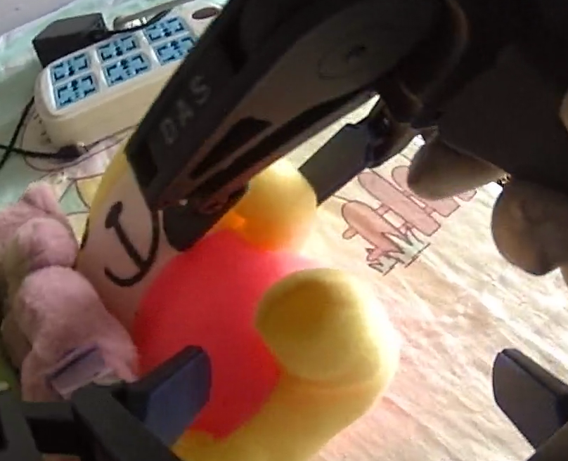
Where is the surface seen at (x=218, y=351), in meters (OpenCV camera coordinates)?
(-0.023, 0.042, 0.178)

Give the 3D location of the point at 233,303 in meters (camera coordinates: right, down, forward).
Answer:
(-0.018, 0.025, 0.181)

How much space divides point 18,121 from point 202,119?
36.9 cm

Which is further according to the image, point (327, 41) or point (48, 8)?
point (48, 8)

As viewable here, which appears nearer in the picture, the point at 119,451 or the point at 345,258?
the point at 119,451

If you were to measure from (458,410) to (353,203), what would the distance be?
13.4cm

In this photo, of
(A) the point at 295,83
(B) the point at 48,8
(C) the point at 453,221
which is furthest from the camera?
(B) the point at 48,8

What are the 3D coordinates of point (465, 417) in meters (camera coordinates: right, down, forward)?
(0.079, 0.084, 0.212)

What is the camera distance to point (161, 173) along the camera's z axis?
0.397ft

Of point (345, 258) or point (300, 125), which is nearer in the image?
point (300, 125)

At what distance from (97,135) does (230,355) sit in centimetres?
24.3

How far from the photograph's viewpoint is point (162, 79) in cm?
35.5

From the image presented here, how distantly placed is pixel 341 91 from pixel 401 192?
0.195 meters

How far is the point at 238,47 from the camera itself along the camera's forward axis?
0.318 feet

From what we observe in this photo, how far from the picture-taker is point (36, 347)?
0.162m

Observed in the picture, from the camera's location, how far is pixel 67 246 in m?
0.202

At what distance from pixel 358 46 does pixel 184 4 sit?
14.69 inches

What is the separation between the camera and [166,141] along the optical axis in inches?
4.56

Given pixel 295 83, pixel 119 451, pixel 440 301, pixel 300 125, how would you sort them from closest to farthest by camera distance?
pixel 119 451
pixel 295 83
pixel 300 125
pixel 440 301

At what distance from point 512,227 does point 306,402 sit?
0.313ft

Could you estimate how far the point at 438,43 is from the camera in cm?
10.2

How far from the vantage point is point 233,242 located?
191mm

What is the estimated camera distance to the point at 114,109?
13.86 inches
